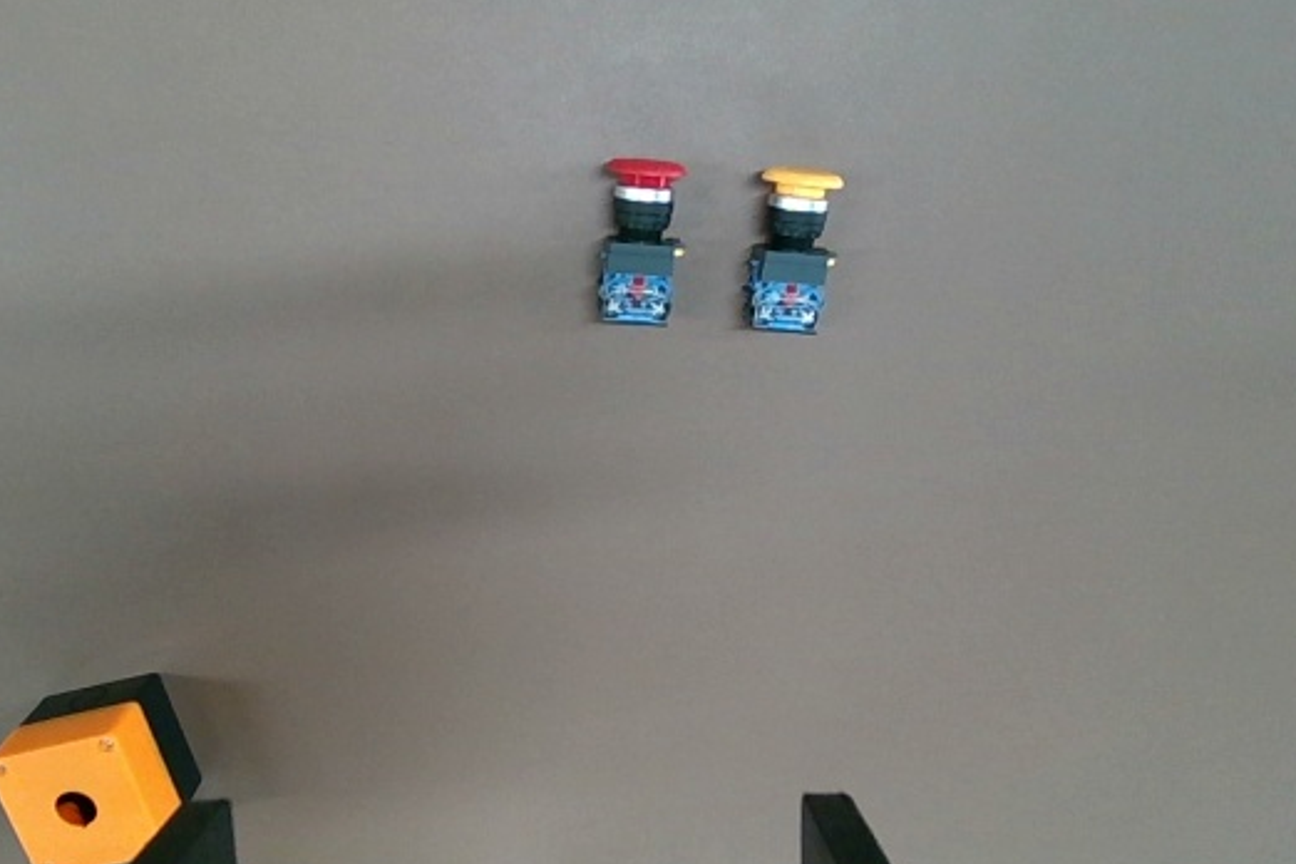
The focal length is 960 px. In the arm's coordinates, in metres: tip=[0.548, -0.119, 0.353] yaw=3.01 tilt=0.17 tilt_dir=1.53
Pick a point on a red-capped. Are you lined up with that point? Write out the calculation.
Red-capped: at (639, 172)
Going straight down, the gripper lands at: (542, 383)
Gap right in the image ≈ 0.047 m
Gap up in the image ≈ 0.106 m
Image right, in the arm's axes = (cos(yaw), sin(yaw)) = (cos(3.01), sin(3.01)) = (-0.991, 0.131)
Image up, in the arm's axes = (-sin(yaw), cos(yaw)) = (-0.131, -0.991)
Move = gap right · image right + gap up · image up = 0.047 · (-0.991, 0.131) + 0.106 · (-0.131, -0.991) = (-0.060, -0.099) m
New position = tip + move = (0.548, -0.119) + (-0.060, -0.099) = (0.488, -0.218) m
Length of the move = √((-0.060)² + (-0.099)²) = 0.116 m
Lined up (within 0.02 m)? 0.116 ≥ 0.02, so no
